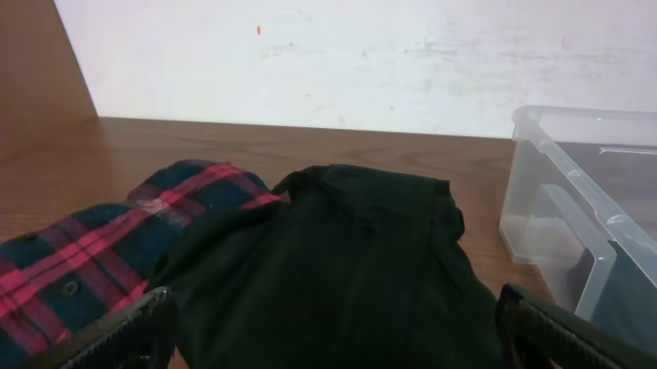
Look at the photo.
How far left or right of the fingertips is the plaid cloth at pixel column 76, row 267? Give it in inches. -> 7.7 inches left or so.
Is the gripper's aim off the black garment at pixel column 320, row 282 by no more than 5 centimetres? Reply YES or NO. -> NO
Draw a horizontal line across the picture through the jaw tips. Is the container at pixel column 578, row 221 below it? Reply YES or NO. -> NO.
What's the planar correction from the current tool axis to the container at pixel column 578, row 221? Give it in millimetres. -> Move the gripper 178 millimetres right and 55 millimetres down.
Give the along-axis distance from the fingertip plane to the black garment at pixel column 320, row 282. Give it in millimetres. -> Looks like 129 millimetres.
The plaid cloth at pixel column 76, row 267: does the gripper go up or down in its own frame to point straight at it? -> The gripper should go down.
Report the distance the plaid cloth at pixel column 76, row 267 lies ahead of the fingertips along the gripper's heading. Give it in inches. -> 5.1 inches or so.
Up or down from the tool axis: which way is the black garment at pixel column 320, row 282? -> It's down in the gripper's frame.
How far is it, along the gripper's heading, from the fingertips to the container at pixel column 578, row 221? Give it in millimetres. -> Around 130 millimetres forward.
